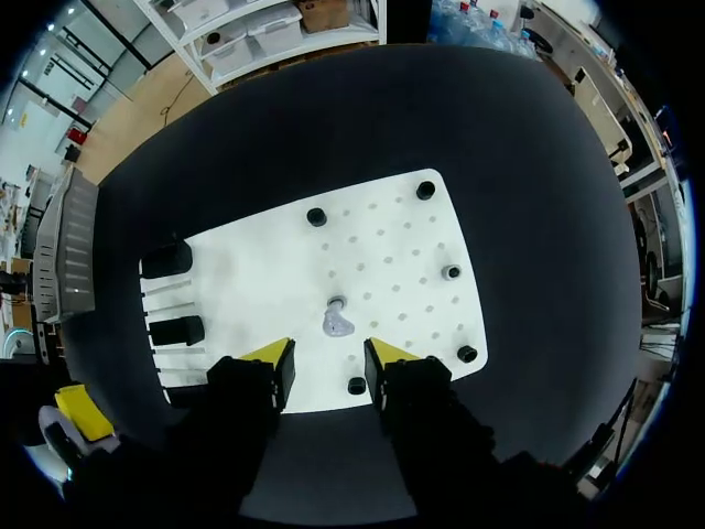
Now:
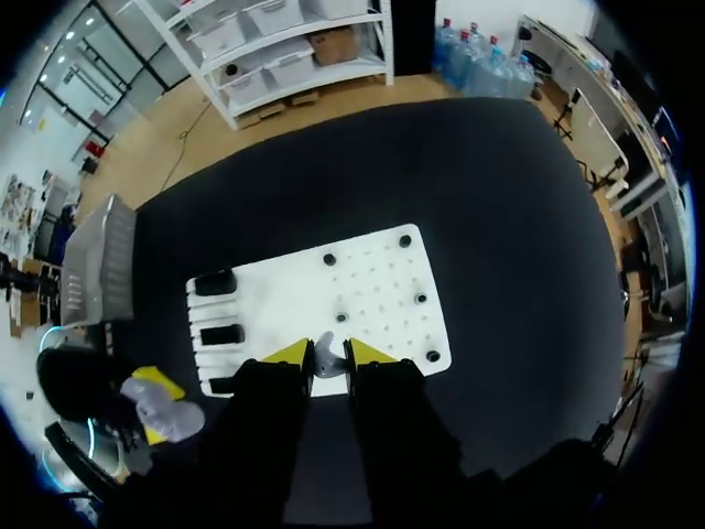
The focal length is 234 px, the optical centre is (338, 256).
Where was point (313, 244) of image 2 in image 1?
[295, 197]
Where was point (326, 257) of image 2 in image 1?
[312, 213]
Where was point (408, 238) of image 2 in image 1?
[430, 186]
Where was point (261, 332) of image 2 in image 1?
[226, 325]
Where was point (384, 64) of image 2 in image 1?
[377, 31]
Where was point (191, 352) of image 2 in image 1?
[148, 350]
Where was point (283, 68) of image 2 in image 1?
[269, 35]
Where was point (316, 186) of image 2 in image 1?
[299, 124]
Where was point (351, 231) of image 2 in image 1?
[348, 178]
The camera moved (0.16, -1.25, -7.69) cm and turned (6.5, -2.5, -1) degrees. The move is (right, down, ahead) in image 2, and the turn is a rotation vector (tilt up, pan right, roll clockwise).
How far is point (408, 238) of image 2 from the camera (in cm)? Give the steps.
Match in image 1: (430, 186)
Lens distortion: too large to triangulate
Depth by eye ~ 22.5 cm
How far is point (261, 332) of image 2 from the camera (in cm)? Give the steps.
Match in image 1: (226, 325)
Lens distortion: too large to triangulate
Depth by eye ~ 23.6 cm
